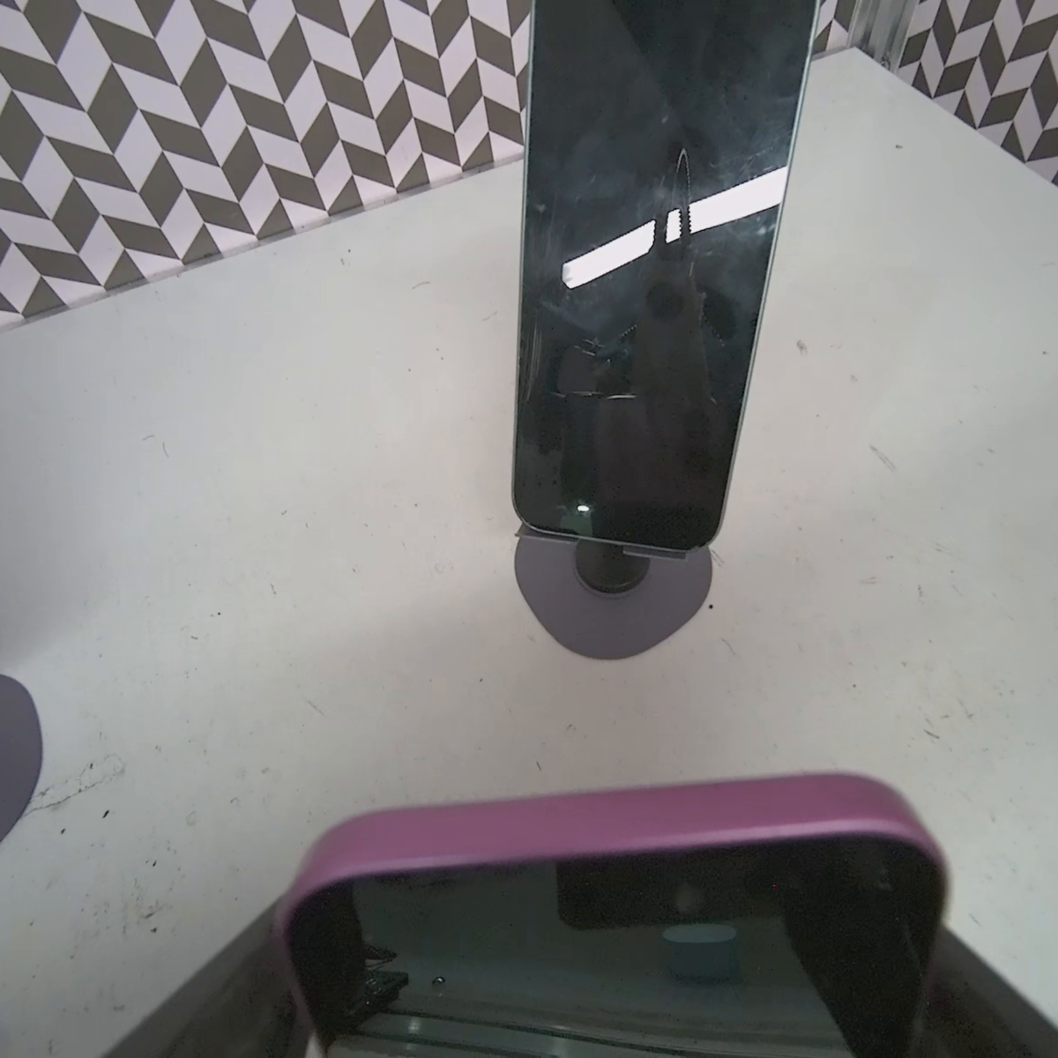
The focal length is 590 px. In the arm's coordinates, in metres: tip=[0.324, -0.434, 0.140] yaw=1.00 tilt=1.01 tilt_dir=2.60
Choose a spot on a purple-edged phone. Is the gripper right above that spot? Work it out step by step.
Purple-edged phone: at (614, 816)
Going straight down, the gripper lands at: (580, 922)
Gap right in the picture ~ 0.005 m
Gap up in the picture ~ 0.007 m
Picture right, in the arm's axes = (cos(yaw), sin(yaw)) = (cos(1.00), sin(1.00)) = (0.540, 0.841)
Picture up, in the arm's axes = (-sin(yaw), cos(yaw)) = (-0.841, 0.540)
Move = gap right * picture right + gap up * picture up = 0.005 * (0.540, 0.841) + 0.007 * (-0.841, 0.540) = (-0.003, 0.008) m
New position = tip + move = (0.324, -0.434) + (-0.003, 0.008) = (0.321, -0.426) m
Distance to move = sqrt((-0.003)**2 + 0.008**2) = 0.009 m
Lined up (within 0.02 m)? 0.009 < 0.02, so yes
